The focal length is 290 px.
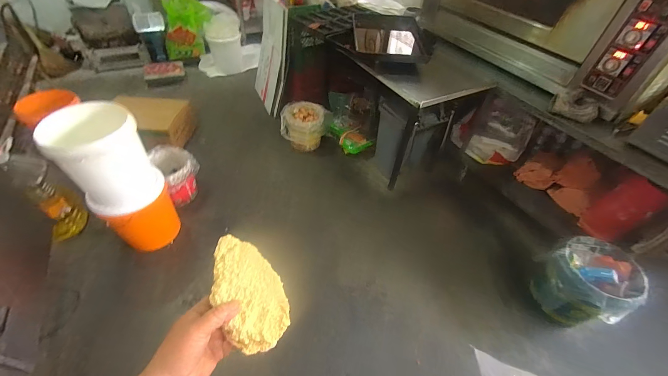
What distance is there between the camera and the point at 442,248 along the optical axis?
177.2 centimetres

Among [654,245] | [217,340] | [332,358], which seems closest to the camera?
[217,340]

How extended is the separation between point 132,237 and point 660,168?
89.89 inches

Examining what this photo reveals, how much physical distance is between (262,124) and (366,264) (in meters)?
1.544

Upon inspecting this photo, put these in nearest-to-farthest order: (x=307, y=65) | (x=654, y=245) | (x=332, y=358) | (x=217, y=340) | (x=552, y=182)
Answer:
(x=217, y=340), (x=332, y=358), (x=654, y=245), (x=552, y=182), (x=307, y=65)

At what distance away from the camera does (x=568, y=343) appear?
133.9cm

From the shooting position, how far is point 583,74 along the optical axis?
1.335 meters

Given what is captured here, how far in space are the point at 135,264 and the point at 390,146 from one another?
161.6 centimetres

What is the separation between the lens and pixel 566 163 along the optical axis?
165.3 centimetres

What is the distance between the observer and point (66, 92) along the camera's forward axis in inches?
70.66

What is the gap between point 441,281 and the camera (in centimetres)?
158.5

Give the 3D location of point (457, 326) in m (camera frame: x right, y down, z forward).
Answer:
(0.616, 0.692, 1.442)

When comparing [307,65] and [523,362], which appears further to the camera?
[307,65]

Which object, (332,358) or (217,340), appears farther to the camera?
(332,358)

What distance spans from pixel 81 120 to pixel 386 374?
162.5 cm

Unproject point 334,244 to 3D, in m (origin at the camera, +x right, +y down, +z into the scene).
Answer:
(0.005, 0.318, 1.631)

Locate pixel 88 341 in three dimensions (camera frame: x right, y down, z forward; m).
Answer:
(-1.114, 0.695, 1.310)

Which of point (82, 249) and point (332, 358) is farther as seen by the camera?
point (82, 249)

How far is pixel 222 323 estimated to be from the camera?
0.341m

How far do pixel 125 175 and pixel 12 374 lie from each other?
0.707m

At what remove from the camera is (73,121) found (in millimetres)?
1169

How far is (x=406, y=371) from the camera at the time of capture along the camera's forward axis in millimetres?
1192

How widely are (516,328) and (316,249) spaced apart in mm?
1047
